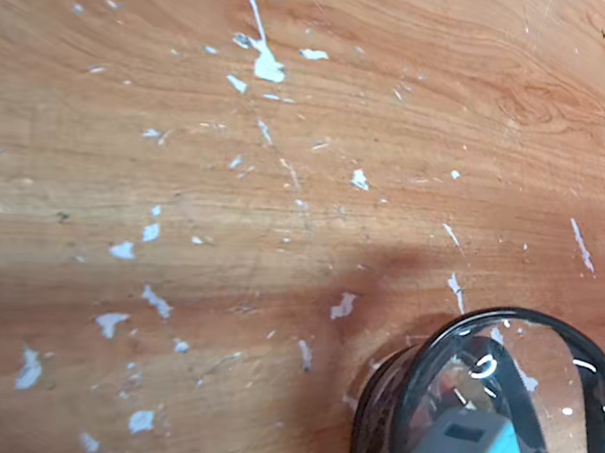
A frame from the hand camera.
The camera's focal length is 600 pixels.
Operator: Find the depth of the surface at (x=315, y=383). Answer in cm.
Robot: 18.5 cm
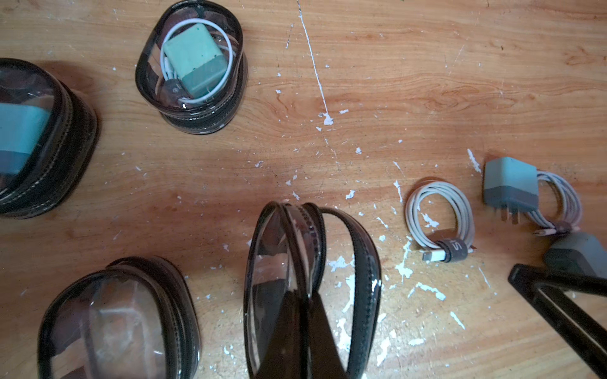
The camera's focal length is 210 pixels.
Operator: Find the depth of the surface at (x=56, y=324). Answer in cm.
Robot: 13.4 cm
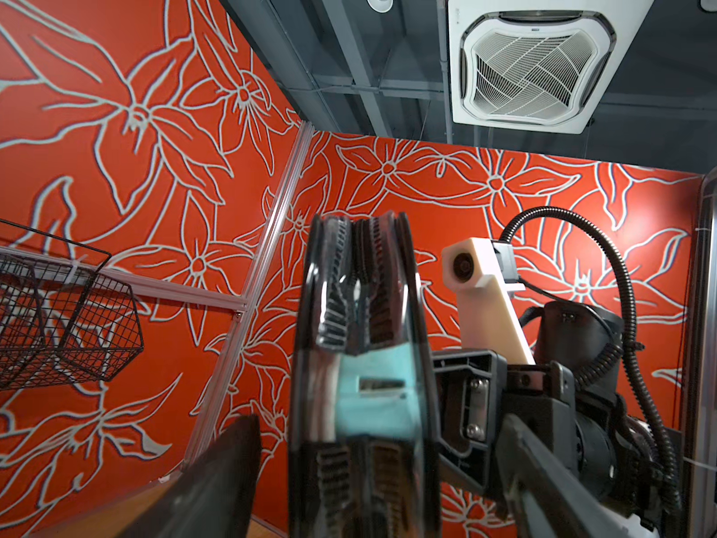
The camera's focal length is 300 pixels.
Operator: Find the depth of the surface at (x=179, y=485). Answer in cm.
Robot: 7.3 cm
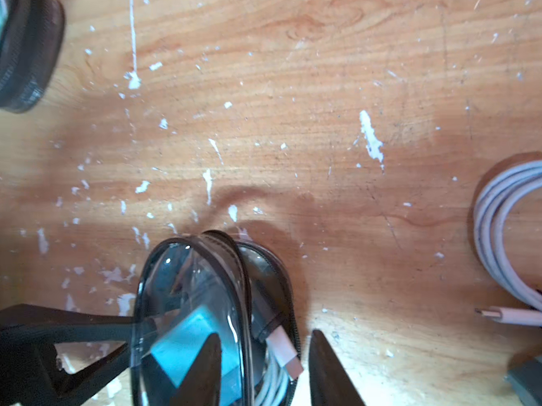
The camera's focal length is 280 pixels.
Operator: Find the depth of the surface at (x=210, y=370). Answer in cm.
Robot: 7.9 cm
